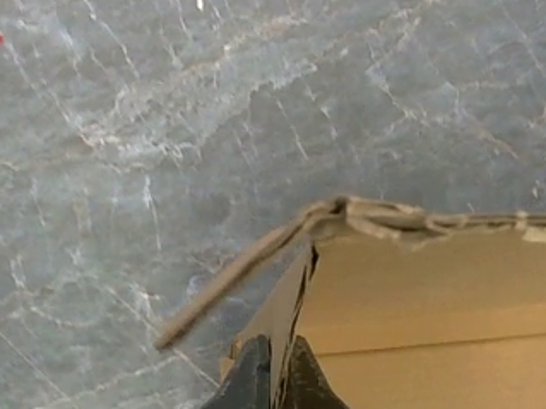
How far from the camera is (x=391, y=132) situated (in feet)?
0.904

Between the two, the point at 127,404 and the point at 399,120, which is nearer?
the point at 127,404

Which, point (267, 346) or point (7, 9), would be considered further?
point (7, 9)

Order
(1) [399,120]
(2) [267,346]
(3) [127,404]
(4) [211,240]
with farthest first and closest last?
1. (1) [399,120]
2. (4) [211,240]
3. (3) [127,404]
4. (2) [267,346]

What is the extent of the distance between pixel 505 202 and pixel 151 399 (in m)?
0.160

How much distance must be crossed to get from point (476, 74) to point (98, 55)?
0.155 meters

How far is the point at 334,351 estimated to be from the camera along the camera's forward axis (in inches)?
9.40

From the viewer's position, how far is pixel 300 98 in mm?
275

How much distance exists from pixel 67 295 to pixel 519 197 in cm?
18.2

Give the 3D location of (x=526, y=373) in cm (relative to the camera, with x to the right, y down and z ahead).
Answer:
(9.6, 6.4, 24.6)

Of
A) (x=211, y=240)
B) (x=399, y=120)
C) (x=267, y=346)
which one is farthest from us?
(x=399, y=120)

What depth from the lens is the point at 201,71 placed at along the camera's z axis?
27.4 centimetres

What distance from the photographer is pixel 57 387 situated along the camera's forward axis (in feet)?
0.763

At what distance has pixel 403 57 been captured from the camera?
28.6 cm

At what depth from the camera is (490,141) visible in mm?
280

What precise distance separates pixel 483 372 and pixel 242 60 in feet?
0.506

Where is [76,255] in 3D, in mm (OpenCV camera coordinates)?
(-72, 19, 247)

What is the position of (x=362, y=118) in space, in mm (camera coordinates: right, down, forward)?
(36, -34, 276)

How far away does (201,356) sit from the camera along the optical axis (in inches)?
9.50

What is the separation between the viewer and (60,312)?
24.0cm

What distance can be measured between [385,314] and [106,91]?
137mm

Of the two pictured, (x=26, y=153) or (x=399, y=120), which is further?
(x=399, y=120)

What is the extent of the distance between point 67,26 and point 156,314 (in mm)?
120
